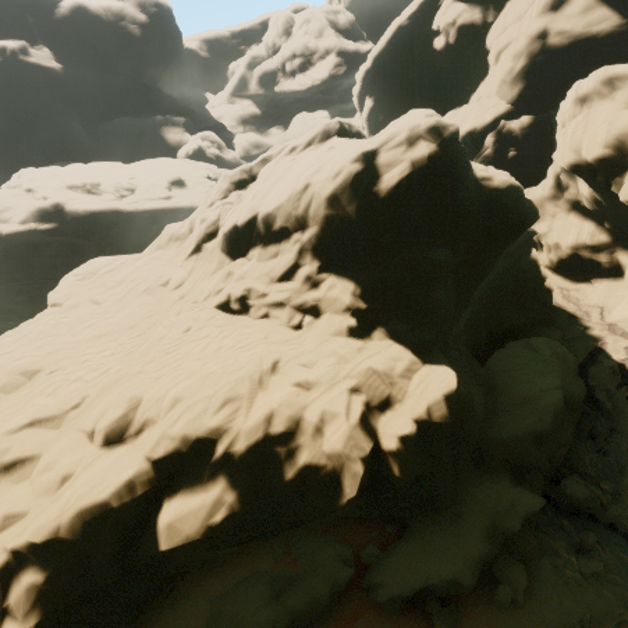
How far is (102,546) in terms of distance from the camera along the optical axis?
10458 millimetres

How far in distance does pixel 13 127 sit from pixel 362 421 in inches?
3163

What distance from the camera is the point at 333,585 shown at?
10605mm

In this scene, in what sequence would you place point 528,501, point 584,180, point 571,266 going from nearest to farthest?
point 528,501, point 584,180, point 571,266

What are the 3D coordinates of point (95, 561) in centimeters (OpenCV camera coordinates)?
(-506, 582, 1042)

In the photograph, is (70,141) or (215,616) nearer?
(215,616)

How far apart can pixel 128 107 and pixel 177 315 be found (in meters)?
80.1

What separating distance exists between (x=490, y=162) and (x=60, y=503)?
33.6 metres

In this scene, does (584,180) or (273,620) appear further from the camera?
(584,180)

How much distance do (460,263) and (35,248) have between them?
42781 mm

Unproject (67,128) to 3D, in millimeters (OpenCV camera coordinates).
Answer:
(-35343, -26521, 70224)

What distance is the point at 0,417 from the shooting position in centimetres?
1392

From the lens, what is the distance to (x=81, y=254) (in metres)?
46.0

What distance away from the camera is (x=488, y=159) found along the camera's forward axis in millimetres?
33374

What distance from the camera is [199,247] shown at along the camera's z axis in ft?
64.0

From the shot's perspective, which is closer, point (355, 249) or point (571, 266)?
point (355, 249)

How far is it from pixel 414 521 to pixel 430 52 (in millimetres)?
41063

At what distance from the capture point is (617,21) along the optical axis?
28.1 metres

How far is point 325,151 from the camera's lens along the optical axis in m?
16.2

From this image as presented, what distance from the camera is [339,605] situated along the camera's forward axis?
10577 millimetres

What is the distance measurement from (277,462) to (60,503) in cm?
546

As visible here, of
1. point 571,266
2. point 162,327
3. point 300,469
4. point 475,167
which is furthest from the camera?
point 571,266

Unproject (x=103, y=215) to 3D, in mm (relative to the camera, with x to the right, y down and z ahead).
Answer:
(-20022, -9315, 45713)
